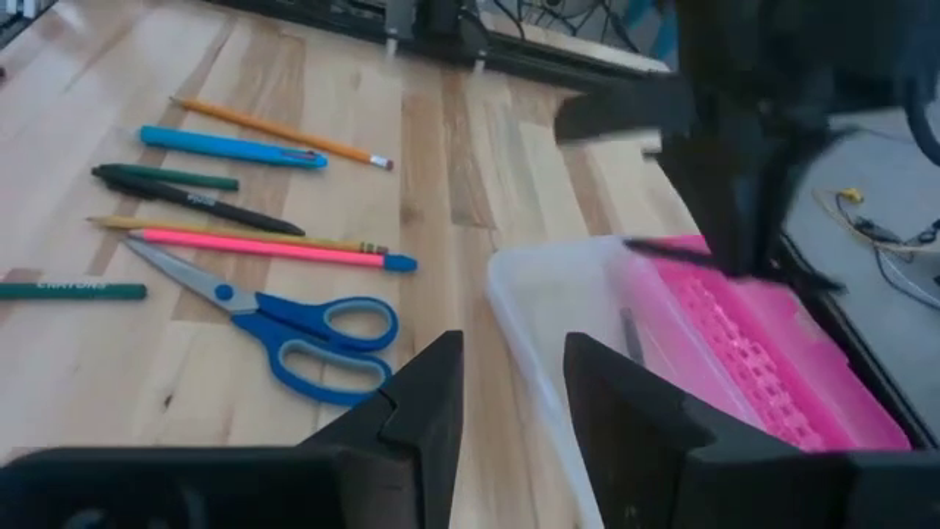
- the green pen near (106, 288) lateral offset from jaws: 21.9 cm to the left
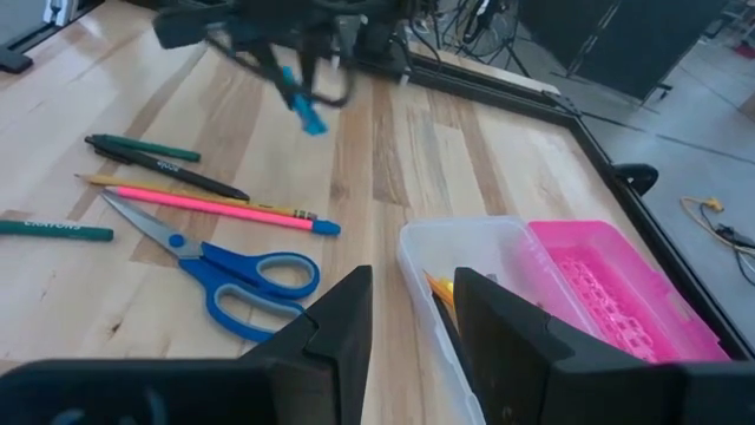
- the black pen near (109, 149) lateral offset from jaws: 23.6 cm to the left
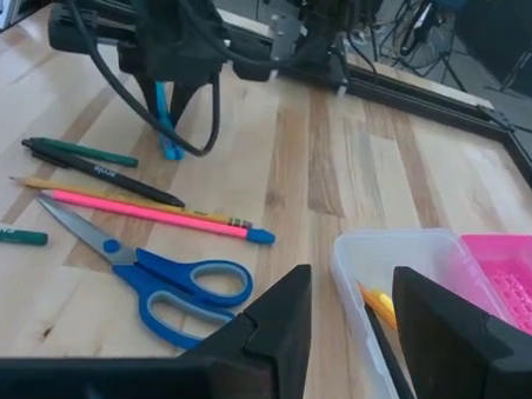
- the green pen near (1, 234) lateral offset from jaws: 22.7 cm to the left
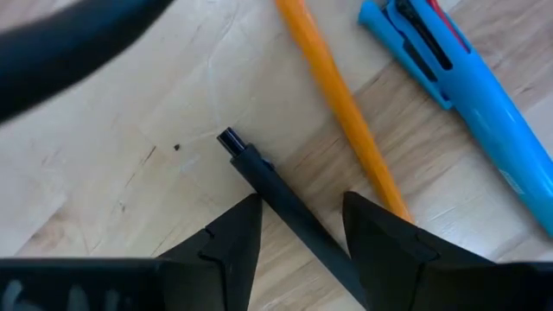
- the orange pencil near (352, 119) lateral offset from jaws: 1.4 cm to the right
